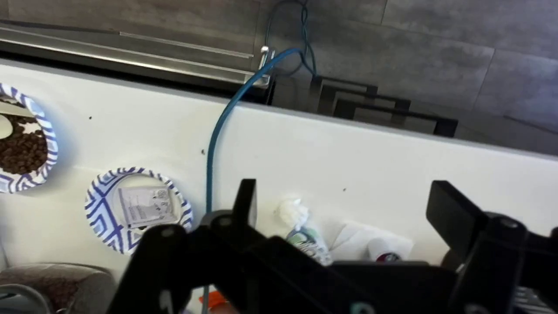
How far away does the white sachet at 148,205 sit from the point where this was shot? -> The white sachet at 148,205 is at a depth of 48 centimeters.
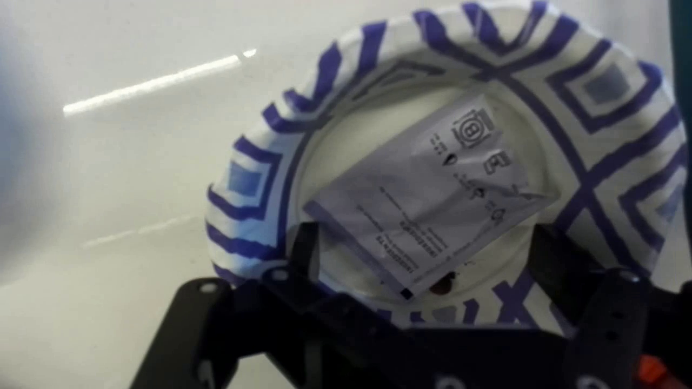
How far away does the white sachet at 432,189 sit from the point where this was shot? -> The white sachet at 432,189 is at a depth of 15 centimeters.
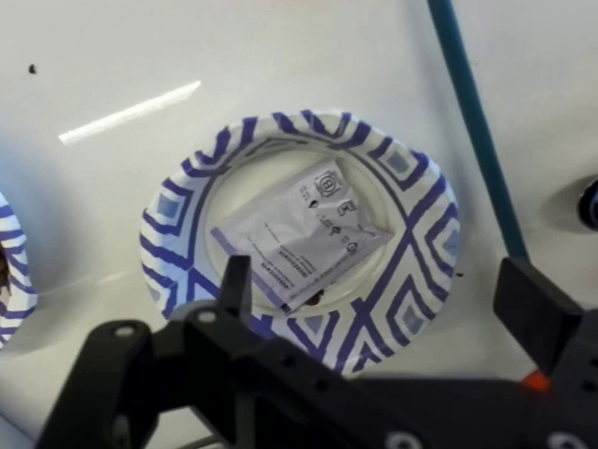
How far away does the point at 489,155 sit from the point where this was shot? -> The point at 489,155 is at a depth of 21 centimeters.
